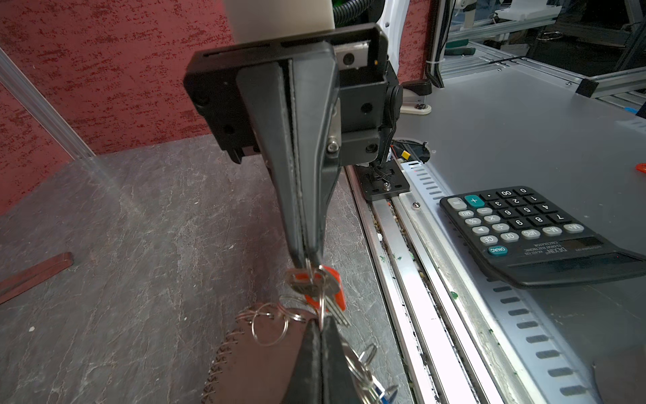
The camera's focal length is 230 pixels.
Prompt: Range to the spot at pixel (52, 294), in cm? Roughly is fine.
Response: It's 31 centimetres away.

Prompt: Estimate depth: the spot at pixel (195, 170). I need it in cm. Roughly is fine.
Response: Looks like 49 centimetres.

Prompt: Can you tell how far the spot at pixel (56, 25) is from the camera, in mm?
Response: Roughly 496 millimetres from the viewpoint.

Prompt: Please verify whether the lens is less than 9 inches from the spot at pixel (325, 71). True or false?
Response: true

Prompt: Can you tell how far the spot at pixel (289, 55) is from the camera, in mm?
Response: Close to 99 millimetres.

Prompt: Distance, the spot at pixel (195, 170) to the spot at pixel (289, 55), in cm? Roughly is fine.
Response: About 46 centimetres.

